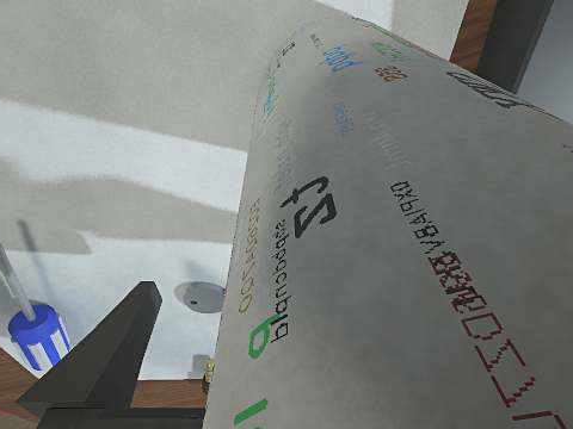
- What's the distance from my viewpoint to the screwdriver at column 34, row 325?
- 16.5 centimeters
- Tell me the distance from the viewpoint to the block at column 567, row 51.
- 7.9 centimeters
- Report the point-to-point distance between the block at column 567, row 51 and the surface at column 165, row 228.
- 15.6 centimeters
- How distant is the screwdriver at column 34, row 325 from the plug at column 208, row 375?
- 11.9 centimeters
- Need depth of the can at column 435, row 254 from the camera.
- 1.6 centimeters
